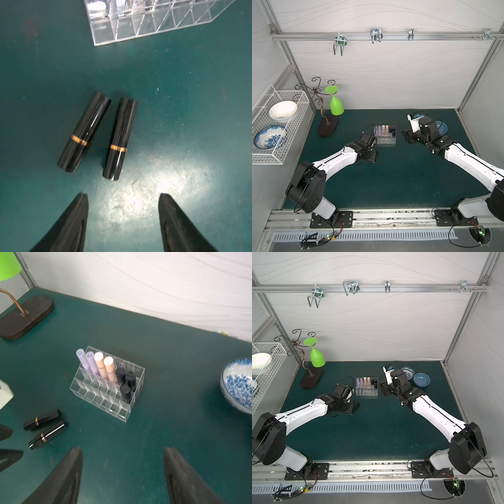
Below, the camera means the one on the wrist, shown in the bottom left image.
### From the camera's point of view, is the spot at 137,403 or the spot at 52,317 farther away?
spot at 52,317

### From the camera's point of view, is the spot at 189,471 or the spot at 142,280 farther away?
spot at 142,280

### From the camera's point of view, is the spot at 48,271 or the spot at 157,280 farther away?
spot at 48,271

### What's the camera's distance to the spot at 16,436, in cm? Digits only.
31.6

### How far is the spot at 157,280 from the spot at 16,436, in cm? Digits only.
52.8

